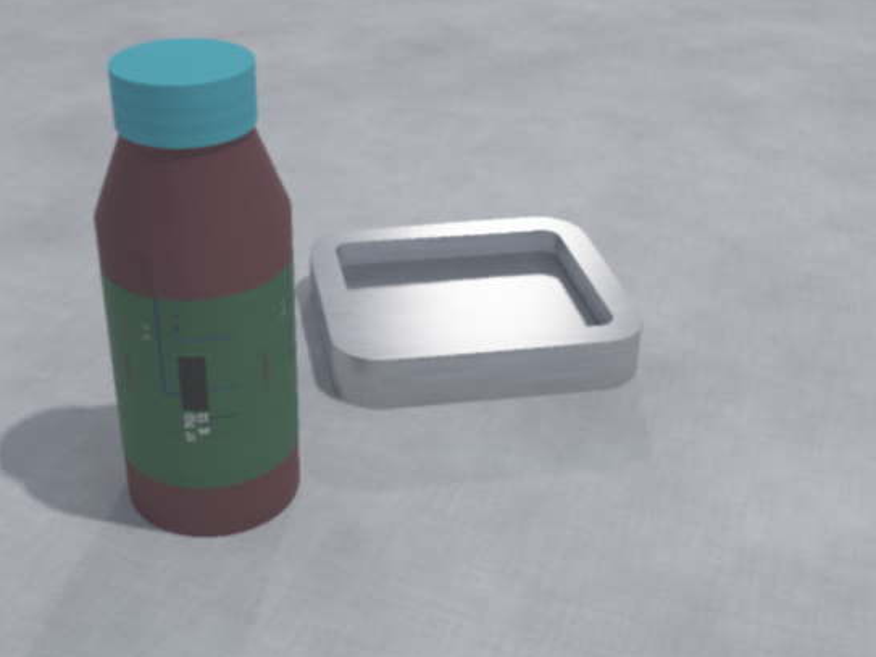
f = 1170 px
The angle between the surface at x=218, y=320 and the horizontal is 90°.
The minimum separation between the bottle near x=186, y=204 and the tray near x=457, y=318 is 26 mm.
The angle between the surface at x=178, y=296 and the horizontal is 89°.
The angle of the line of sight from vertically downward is 59°.
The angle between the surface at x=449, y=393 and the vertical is 0°.
